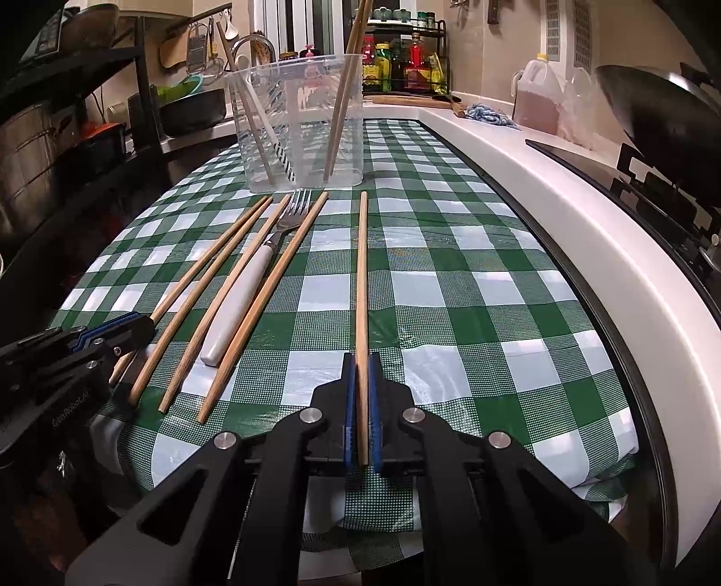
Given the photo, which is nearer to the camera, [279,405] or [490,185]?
[279,405]

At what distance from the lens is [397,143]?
45.9 centimetres

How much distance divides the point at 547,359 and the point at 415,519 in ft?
0.354

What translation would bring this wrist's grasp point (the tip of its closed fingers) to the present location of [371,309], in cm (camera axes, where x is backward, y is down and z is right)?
(-2.9, -2.8, 0.5)

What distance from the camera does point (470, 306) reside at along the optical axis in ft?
0.516

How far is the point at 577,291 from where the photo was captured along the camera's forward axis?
163 millimetres

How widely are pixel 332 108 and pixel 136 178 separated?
825 mm

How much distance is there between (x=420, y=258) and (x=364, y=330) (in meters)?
0.077

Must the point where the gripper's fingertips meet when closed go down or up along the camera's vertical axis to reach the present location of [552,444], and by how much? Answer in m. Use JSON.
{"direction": "down", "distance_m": 0.033}

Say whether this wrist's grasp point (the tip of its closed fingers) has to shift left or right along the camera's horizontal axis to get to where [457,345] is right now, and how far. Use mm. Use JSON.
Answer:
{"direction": "right", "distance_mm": 50}

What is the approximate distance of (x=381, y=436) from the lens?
0.241 feet

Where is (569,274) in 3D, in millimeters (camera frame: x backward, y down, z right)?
(-171, -16, 164)

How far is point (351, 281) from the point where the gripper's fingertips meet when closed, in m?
0.065

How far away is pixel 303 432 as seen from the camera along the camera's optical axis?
7.1 centimetres

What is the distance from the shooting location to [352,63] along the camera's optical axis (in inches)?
7.94

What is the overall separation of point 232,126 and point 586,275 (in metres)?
0.849

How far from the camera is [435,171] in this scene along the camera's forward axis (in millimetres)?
333

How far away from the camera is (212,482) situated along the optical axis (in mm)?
49

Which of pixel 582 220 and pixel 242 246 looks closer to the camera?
pixel 582 220

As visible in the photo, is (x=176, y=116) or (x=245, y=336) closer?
(x=245, y=336)

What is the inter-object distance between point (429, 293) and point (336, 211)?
129 mm

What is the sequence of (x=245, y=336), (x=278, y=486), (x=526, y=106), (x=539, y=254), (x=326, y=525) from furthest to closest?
(x=526, y=106) > (x=539, y=254) > (x=245, y=336) > (x=326, y=525) > (x=278, y=486)

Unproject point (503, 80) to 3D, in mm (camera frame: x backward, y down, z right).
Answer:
(-590, -678, 451)

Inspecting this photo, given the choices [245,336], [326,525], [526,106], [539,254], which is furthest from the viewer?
[526,106]

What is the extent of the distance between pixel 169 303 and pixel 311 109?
0.229 metres

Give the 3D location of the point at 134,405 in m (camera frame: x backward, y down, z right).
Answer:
(-0.104, 0.060, -0.123)

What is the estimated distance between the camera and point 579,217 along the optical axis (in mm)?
146
